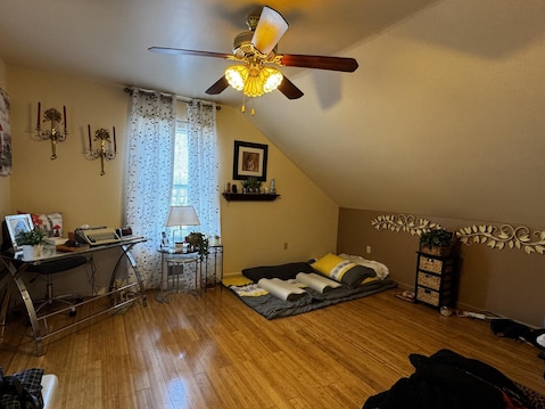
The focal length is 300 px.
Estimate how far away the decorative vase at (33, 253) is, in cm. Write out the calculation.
Edges: (22, 252), (43, 252)
True size ≈ 16.4 cm
Size in pixels = 43 - 22 = 21 px
Depth = focal length * true size / size in pixels = 300 * 16.4 / 21 = 234.3 cm
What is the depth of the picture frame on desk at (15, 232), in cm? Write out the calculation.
Edges: (16, 213), (16, 250)
True size ≈ 31.1 cm
Size in pixels = 250 - 213 = 37 px
Depth = focal length * true size / size in pixels = 300 * 31.1 / 37 = 252.2 cm
